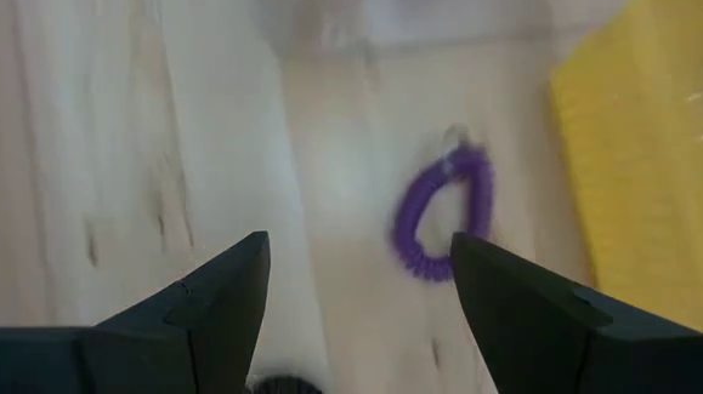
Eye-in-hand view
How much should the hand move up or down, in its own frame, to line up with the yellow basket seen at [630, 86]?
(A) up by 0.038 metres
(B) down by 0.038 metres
A
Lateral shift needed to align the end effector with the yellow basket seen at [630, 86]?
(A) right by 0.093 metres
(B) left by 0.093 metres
A
